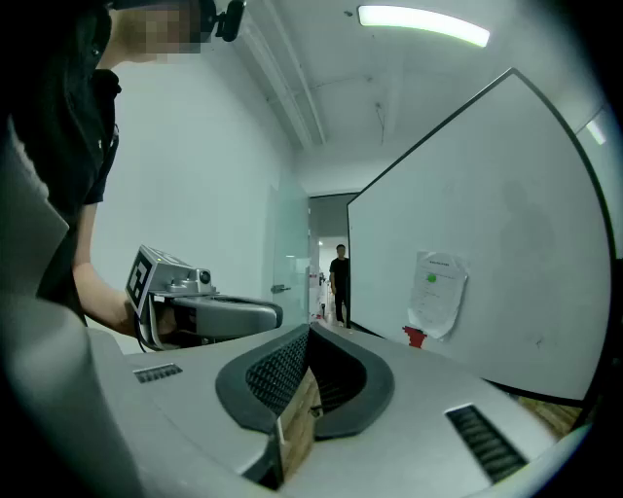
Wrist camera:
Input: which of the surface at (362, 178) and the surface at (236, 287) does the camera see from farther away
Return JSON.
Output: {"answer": "surface at (362, 178)"}
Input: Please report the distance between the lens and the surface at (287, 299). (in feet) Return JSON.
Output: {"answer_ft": 4.8}
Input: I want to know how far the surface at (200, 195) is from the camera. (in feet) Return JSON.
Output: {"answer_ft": 2.8}
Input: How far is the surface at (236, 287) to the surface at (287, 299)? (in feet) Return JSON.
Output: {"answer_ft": 1.8}
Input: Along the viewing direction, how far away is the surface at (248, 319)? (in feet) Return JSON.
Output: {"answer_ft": 0.3}
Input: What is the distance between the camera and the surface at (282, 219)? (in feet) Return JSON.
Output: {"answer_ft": 4.9}
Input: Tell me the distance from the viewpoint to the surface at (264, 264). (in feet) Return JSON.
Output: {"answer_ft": 5.0}
